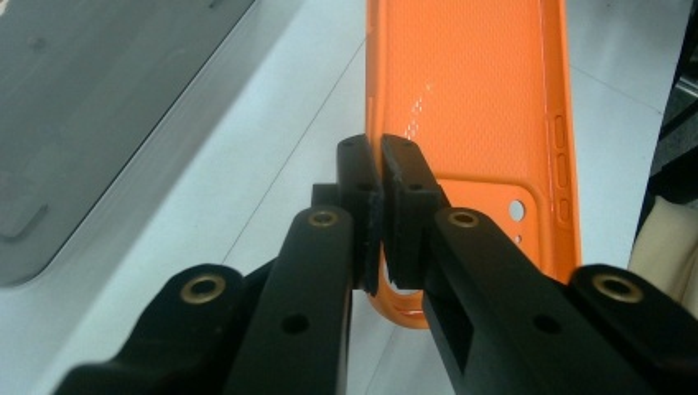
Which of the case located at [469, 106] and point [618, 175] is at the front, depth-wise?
the case located at [469, 106]
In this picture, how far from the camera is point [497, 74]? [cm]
12.1 cm
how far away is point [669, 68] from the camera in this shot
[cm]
25.4 cm
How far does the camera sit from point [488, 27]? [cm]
12.3 cm
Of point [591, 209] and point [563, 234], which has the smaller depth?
point [563, 234]
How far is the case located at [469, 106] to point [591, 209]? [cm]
15.0 cm
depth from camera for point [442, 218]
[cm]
7.7 cm
